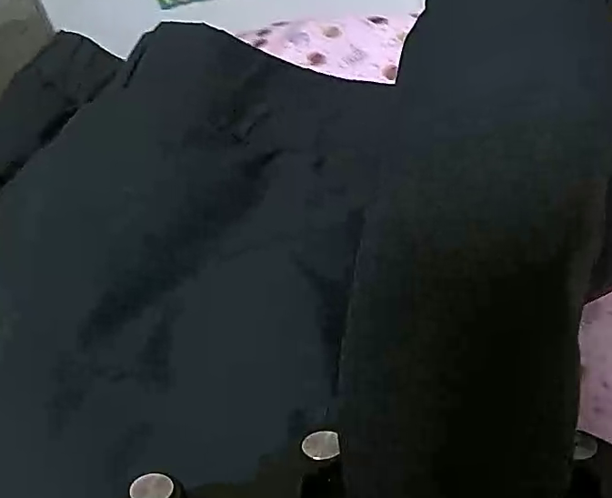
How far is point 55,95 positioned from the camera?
1.125ft

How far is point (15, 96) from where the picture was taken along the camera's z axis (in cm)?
34.8

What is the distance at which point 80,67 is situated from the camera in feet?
1.16

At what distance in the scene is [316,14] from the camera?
2.622ft

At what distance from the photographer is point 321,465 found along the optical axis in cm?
8.3

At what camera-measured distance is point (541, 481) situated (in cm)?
6.7

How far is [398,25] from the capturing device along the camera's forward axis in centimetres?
54.0

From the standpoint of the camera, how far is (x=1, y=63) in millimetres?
1590
